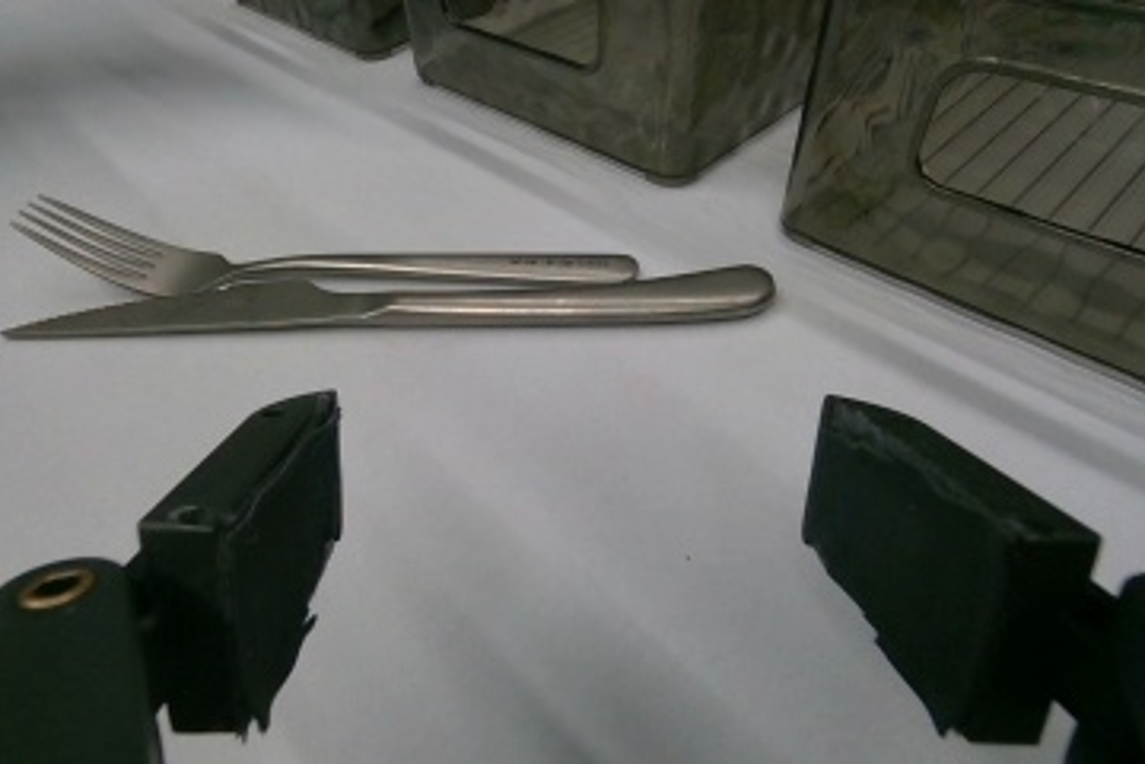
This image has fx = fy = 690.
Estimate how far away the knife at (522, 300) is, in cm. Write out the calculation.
True size ≈ 21.3 cm
Edge pixels: (61, 316), (773, 292)
Size in pixels = √((773 − 61)² + (316 − 292)²) = 712 px
Distance = focal length × true size / size in pixels = 690 × 21.3 / 712 = 20.6 cm
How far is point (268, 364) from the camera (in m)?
0.19
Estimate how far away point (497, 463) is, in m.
0.16
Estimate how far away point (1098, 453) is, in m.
0.15
